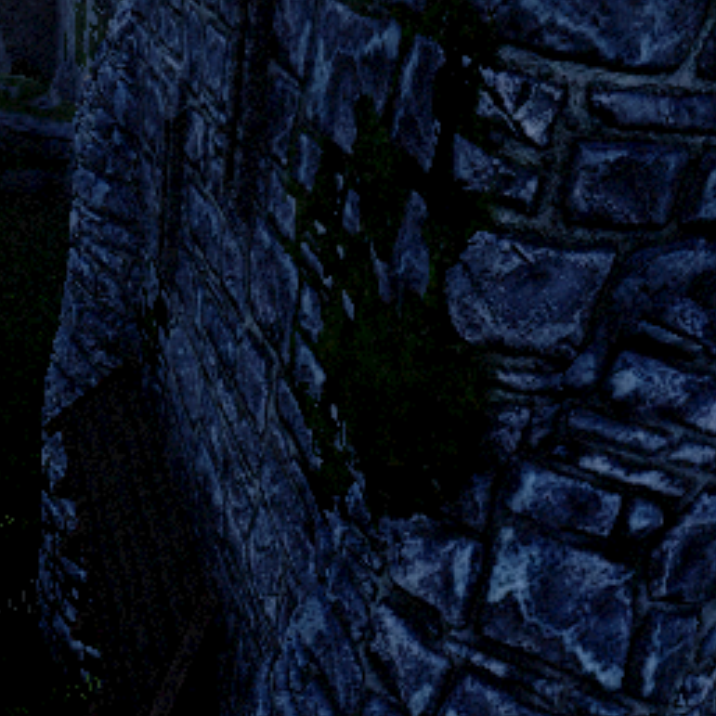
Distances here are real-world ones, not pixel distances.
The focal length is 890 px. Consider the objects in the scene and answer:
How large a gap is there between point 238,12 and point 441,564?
13.8ft

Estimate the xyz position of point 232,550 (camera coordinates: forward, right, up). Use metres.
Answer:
(7.71, -1.13, -1.68)

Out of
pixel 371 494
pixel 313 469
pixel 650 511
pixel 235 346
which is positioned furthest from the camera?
pixel 235 346

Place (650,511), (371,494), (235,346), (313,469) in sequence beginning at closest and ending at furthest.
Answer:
(650,511)
(371,494)
(313,469)
(235,346)

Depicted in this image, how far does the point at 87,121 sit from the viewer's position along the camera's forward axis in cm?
1160

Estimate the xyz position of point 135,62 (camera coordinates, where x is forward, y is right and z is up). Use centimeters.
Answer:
(1085, -281, 367)

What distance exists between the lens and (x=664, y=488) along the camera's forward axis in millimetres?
4179

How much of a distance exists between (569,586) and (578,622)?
0.17 m

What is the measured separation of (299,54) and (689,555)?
3.64m

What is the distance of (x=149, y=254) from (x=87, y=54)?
3152cm

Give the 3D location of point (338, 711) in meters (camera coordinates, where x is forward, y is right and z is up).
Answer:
(5.33, -0.14, -2.11)

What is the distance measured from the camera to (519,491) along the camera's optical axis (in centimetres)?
428

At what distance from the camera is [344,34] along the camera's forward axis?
4976 millimetres

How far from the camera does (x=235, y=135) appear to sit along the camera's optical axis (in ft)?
22.1

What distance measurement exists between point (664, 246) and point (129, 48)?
28.6 feet

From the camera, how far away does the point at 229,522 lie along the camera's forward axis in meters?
7.75

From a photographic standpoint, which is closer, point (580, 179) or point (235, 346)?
point (580, 179)

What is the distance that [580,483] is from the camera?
13.9 feet

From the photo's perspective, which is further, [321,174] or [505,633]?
[321,174]

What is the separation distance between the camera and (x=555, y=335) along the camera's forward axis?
4094 millimetres

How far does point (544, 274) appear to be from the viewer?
12.9 ft

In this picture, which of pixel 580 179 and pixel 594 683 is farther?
pixel 594 683

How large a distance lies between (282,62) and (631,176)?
292 cm
